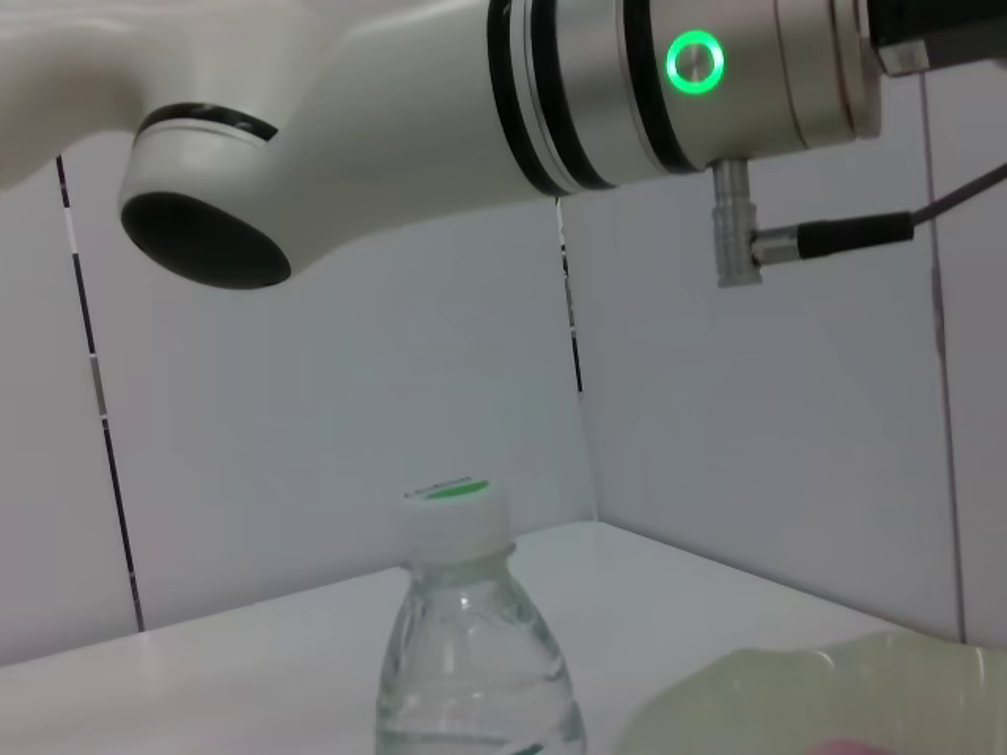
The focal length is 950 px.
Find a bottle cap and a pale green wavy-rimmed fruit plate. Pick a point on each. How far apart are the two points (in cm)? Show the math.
Bottle cap: at (457, 522), depth ≈ 23.6 cm
Pale green wavy-rimmed fruit plate: at (907, 692), depth ≈ 41.3 cm
Offset in the image plane ≈ 20.8 cm
Depth offset = 41.3 - 23.6 = 17.7 cm
Straight-line distance = √(offset in the image plane² + depth offset²) = √(20.8² + 17.7²) = 27.3 cm
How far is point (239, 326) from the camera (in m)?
0.77
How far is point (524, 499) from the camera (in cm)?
88.8
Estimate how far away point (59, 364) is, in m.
0.71
